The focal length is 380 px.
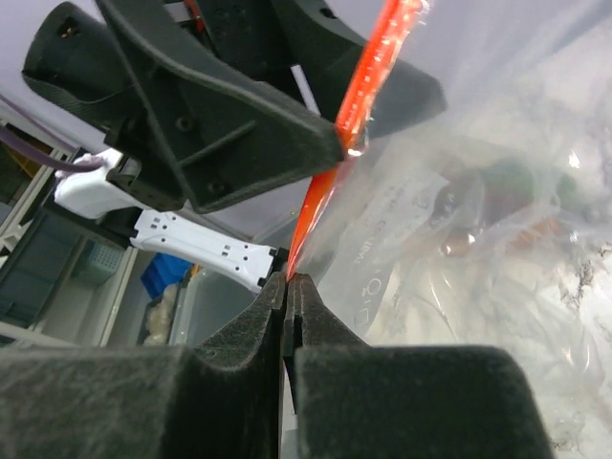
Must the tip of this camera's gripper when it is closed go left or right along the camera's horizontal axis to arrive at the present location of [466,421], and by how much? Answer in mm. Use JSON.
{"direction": "right", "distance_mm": 20}

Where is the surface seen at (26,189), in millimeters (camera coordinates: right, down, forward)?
(-1497, -220, 1978)

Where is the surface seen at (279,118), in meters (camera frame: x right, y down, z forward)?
(-0.009, -0.037, 0.123)

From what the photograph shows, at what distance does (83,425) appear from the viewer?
0.098 feet

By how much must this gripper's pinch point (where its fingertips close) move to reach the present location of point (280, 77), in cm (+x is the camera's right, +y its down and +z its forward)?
(-0.8, -10.0, 5.2)

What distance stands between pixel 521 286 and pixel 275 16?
1.310ft

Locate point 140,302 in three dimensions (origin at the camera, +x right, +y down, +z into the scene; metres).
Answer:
(-1.172, 0.499, 2.619)

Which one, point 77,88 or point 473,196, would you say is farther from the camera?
point 473,196

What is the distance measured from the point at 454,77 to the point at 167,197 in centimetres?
53.6

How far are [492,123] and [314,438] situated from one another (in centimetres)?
65.1

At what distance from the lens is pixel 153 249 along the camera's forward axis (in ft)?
1.730

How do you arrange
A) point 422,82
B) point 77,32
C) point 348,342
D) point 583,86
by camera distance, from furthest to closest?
point 583,86 → point 77,32 → point 422,82 → point 348,342

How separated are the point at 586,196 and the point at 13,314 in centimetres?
196.3

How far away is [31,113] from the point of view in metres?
0.623

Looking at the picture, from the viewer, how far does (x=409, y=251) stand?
0.576 metres

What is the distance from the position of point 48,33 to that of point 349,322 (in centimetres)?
50.3

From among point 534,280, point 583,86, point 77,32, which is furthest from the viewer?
point 583,86

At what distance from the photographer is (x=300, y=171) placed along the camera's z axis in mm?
128

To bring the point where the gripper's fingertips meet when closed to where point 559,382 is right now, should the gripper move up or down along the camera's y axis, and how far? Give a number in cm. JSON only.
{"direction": "down", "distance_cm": 13.1}

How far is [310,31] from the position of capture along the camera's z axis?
0.179 m

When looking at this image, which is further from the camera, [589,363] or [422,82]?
[589,363]

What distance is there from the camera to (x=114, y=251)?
2.215 m

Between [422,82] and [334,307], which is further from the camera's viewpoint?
[334,307]

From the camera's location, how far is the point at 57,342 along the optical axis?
1.648 metres

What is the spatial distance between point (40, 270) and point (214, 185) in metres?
1.974

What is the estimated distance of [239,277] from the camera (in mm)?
529

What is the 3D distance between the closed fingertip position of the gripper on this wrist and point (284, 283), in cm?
2.2
